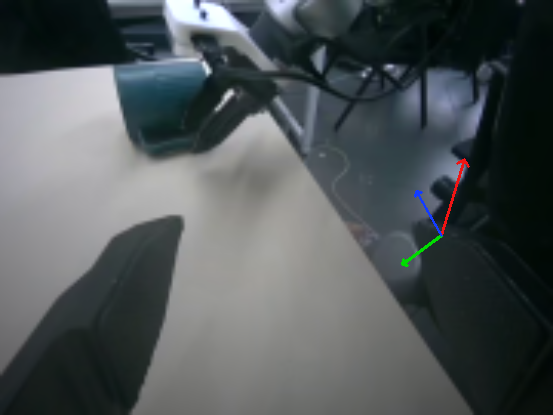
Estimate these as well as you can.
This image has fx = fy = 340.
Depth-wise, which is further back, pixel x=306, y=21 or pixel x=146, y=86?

Pixel x=146, y=86

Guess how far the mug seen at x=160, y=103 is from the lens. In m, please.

0.373m

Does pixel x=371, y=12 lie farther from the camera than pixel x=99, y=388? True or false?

True

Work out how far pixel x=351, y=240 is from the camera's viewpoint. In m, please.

0.315m

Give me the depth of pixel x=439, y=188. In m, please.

0.800m

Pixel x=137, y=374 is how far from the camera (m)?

0.069m

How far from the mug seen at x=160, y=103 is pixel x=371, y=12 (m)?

0.232m

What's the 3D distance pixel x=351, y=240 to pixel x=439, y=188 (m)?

0.585m

